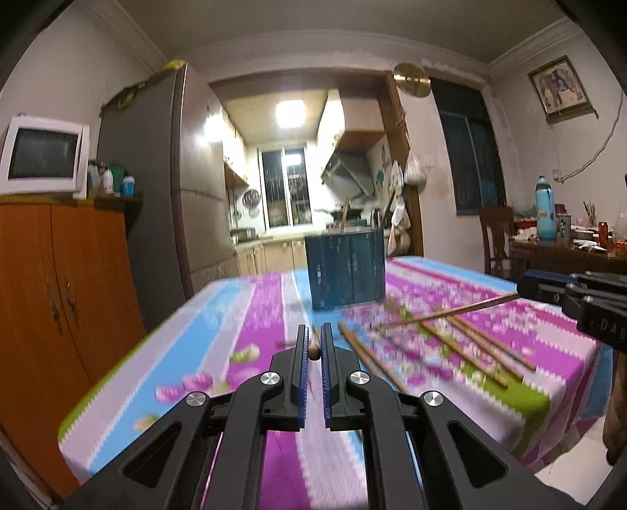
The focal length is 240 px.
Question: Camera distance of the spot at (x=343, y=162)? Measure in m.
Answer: 2.35

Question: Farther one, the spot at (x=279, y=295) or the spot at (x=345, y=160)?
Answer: spot at (x=345, y=160)

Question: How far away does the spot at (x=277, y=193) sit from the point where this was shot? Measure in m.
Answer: 3.73

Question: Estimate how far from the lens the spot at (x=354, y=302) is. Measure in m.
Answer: 0.44

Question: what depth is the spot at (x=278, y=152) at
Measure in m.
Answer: 3.60

